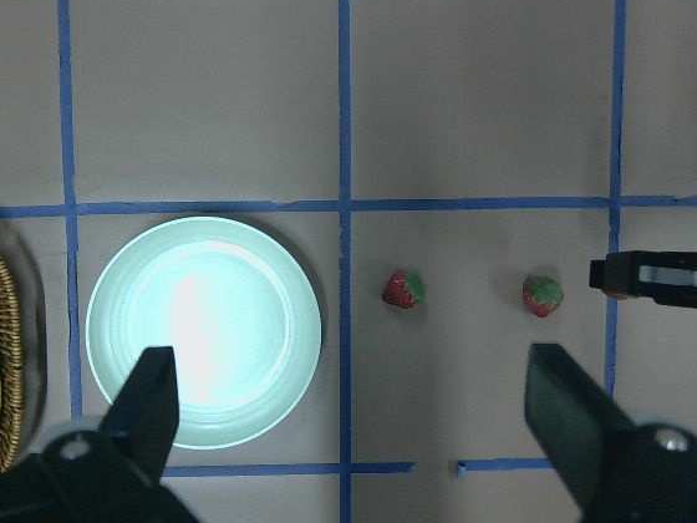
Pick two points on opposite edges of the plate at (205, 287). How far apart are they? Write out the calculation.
Real size ≈ 19.9 cm
Edge pixels: (108, 264), (302, 394)
Size in pixels = sqrt((302 - 108)^2 + (394 - 264)^2) = 234 px
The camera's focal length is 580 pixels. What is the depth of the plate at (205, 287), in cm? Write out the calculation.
Depth = focal length * real size / size in pixels = 580 * 19.9 / 234 = 49.3 cm
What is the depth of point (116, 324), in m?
0.499
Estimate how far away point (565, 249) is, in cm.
51.6
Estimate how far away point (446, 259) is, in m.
0.515
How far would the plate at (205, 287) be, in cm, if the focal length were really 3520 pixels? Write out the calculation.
Depth = focal length * real size / size in pixels = 3520 * 19.9 / 234 = 299.4 cm
